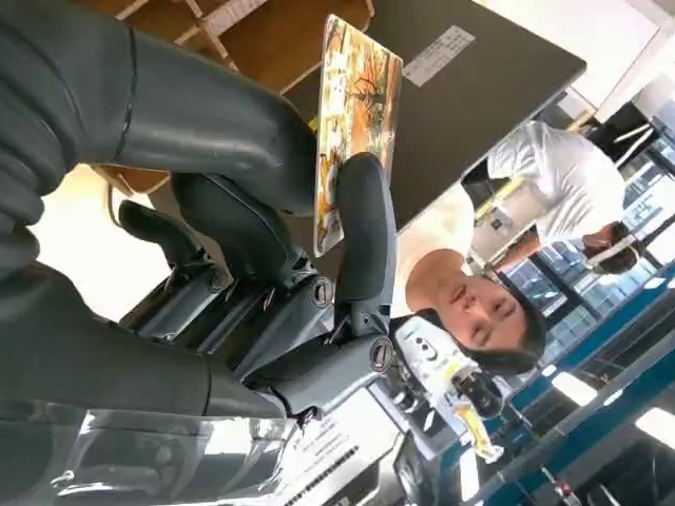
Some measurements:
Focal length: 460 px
the spot at column 658, row 357 distance from viewpoint (meters): 3.65
the spot at column 542, row 85-the spot at column 609, row 428 closer to camera: spot at column 542, row 85
the spot at column 524, row 221 depth value (meters): 2.79
the spot at column 449, row 232 distance from viewpoint (meters): 0.99
lens-to-spot at column 502, row 361 distance (meters): 0.89
the spot at column 609, row 428 to the spot at column 524, row 221 dist (meters): 2.16
the spot at column 653, row 375 depth from viewpoint (meters): 3.66
